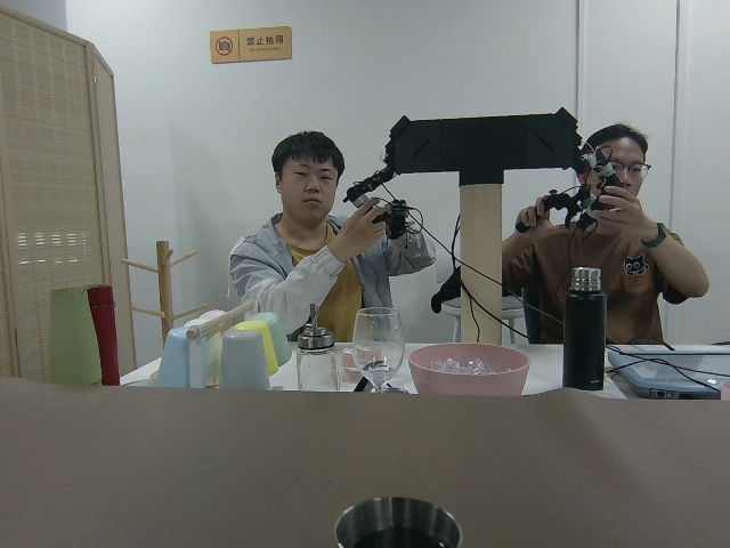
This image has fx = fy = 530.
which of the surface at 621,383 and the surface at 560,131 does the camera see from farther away The surface at 560,131.
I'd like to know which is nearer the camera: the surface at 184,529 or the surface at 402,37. The surface at 184,529.
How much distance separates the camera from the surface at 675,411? 0.596 m.
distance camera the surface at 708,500 0.415 m.
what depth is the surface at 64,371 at 0.785 m.
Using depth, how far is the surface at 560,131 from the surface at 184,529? 1.103 m.
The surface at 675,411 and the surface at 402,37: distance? 2.301 m.
